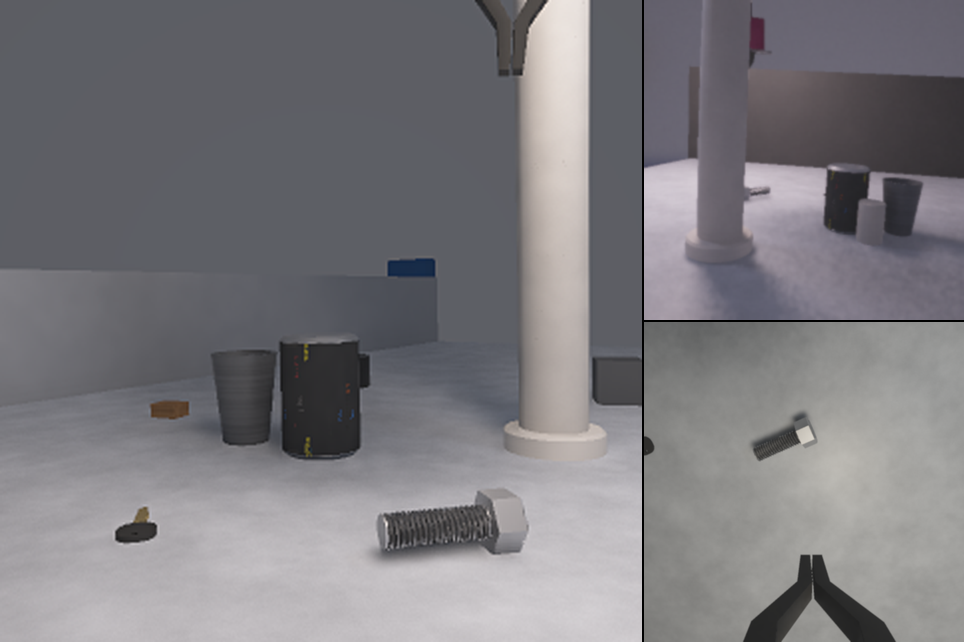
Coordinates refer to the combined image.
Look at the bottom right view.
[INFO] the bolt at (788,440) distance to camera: 38.6 cm.
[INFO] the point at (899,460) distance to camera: 41.5 cm.
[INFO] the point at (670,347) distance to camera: 37.5 cm.
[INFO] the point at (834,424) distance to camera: 40.1 cm.
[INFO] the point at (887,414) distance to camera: 39.6 cm.
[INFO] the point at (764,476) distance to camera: 42.6 cm.
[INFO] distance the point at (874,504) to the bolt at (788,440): 15.3 cm.
